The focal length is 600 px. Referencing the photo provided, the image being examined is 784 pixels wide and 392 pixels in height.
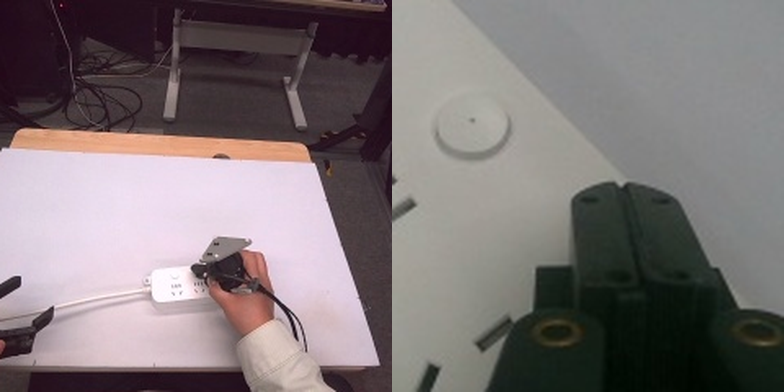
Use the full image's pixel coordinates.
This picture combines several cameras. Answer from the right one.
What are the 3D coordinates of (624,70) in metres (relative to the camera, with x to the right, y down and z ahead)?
(0.010, -0.035, 0.170)

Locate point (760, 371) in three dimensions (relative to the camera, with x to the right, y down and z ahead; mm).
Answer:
(18, 19, 65)

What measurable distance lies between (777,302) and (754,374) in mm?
86

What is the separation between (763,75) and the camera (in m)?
0.177

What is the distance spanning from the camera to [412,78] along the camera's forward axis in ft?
0.396

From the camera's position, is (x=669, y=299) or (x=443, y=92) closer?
(x=669, y=299)

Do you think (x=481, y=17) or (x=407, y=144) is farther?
(x=481, y=17)

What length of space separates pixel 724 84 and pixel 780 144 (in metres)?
0.023

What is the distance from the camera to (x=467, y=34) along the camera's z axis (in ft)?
0.419

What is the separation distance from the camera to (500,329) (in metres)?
0.101

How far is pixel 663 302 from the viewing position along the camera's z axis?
74mm

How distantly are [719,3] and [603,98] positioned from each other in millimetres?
53

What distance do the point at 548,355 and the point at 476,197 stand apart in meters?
0.051

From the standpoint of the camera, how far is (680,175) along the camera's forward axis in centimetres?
15.7

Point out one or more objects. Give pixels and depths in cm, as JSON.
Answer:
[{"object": "round button", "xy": [470, 125], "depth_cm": 11.6}]

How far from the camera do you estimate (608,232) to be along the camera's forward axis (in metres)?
0.087

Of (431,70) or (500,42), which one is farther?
(500,42)

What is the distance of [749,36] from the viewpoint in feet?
0.598
